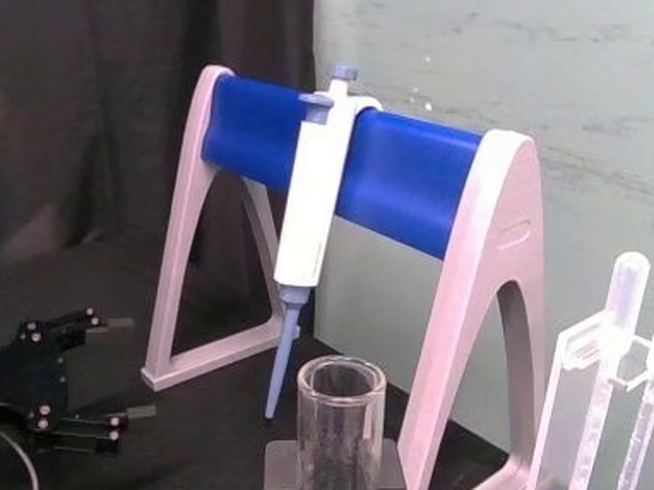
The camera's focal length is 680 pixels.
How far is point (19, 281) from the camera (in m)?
0.80
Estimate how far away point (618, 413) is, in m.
0.77
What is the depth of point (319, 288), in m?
1.14
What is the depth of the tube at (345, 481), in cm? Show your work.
Real size: about 1.7 cm
Opposite edges: (300, 481), (379, 481)
Size in the image = 379 - 300 = 79 px
Depth = focal length * real size / size in the image = 680 * 1.7 / 79 = 14.6 cm
